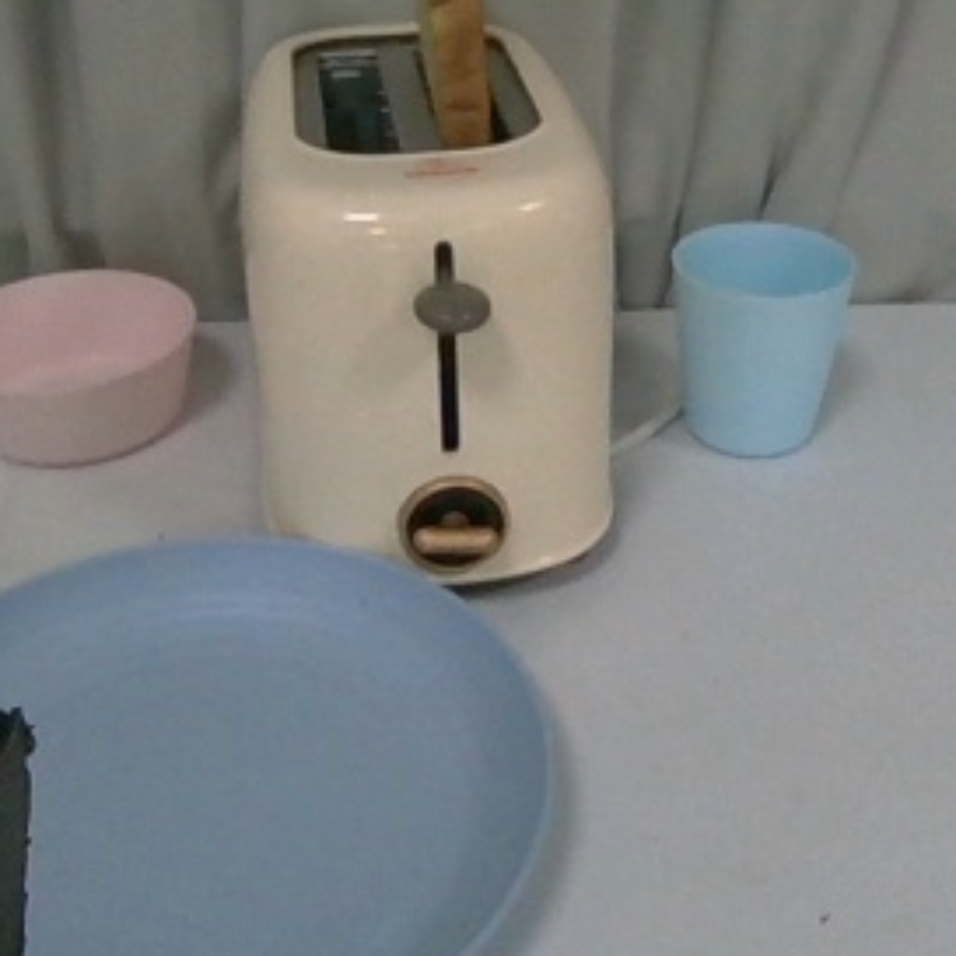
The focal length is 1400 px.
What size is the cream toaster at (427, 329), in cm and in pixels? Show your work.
Actual span ≈ 18.2 cm
Opposite edges: (427, 99), (427, 572)
Span in pixels = 572 - 99 = 473 px
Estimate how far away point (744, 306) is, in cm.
57.1
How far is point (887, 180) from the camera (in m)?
0.684
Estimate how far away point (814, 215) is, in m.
0.688
